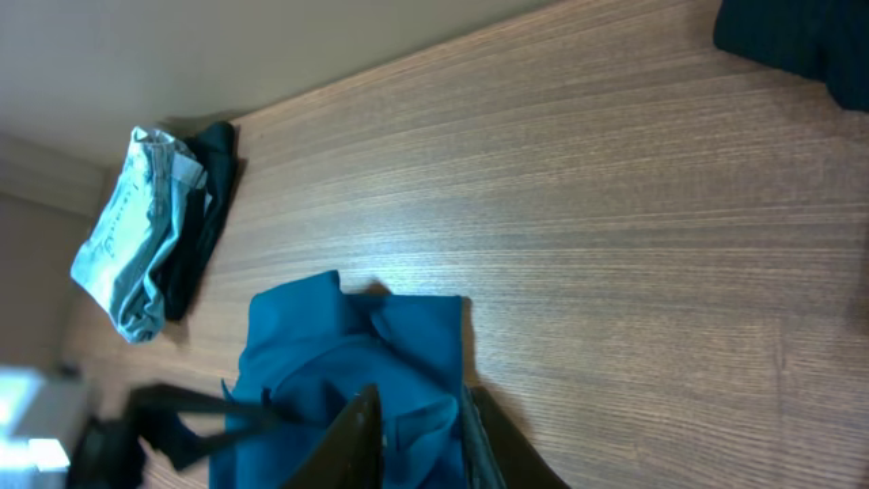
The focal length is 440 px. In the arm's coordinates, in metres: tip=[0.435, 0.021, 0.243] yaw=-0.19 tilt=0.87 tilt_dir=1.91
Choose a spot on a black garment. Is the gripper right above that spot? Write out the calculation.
Black garment: at (804, 35)
Where the gripper would land: (619, 386)
Offset right in the picture ≈ 0.130 m
Offset up in the picture ≈ 0.198 m
Picture right, in the arm's axes = (cos(yaw), sin(yaw)) = (cos(-0.19), sin(-0.19)) = (0.982, -0.189)
Picture up, in the arm's axes = (-sin(yaw), cos(yaw)) = (0.189, 0.982)
Move = offset right * picture right + offset up * picture up = 0.130 * (0.982, -0.189) + 0.198 * (0.189, 0.982) = (0.165, 0.170) m
Goal = tip + move = (0.435, 0.021) + (0.165, 0.170) = (0.600, 0.191) m
Distance to move = sqrt(0.165^2 + 0.170^2) = 0.237 m
Lined up (within 0.02 m)? 0.237 >= 0.02, so no
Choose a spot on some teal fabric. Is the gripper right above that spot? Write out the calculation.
Teal fabric: at (336, 341)
Where the gripper would land: (619, 386)
Offset right in the picture ≈ -0.225 m
Offset up in the picture ≈ 0.034 m
Picture right, in the arm's axes = (cos(yaw), sin(yaw)) = (cos(-0.19), sin(-0.19)) = (0.982, -0.189)
Picture up, in the arm's axes = (-sin(yaw), cos(yaw)) = (0.189, 0.982)
Move = offset right * picture right + offset up * picture up = -0.225 * (0.982, -0.189) + 0.034 * (0.189, 0.982) = (-0.215, 0.076) m
Goal = tip + move = (0.435, 0.021) + (-0.215, 0.076) = (0.220, 0.097) m
Distance to move = sqrt((-0.215)^2 + 0.076^2) = 0.228 m
Lined up (within 0.02 m)? 0.228 >= 0.02, so no
